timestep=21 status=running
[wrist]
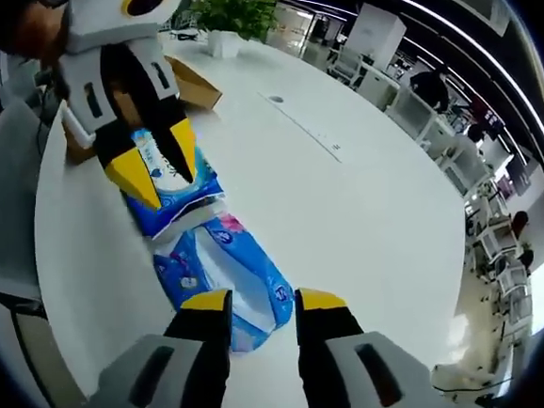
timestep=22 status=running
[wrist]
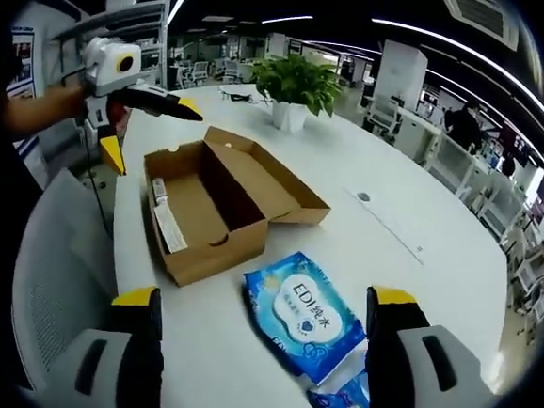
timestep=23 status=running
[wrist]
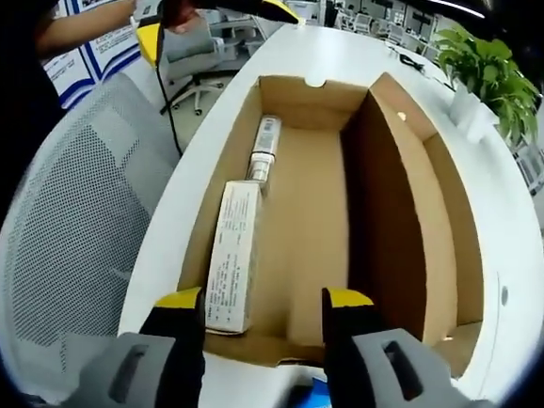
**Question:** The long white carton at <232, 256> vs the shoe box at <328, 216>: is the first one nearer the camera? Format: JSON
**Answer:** {"result": true}

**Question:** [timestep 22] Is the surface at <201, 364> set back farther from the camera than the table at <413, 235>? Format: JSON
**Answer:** {"result": false}

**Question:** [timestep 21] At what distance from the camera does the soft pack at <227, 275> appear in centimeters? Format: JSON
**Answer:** {"result_cm": 15.7}

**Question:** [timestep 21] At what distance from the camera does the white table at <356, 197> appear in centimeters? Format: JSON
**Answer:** {"result_cm": 34.2}

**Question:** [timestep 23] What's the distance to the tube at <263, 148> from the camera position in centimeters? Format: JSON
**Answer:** {"result_cm": 23.0}

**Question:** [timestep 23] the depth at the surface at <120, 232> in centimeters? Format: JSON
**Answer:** {"result_cm": 21.7}

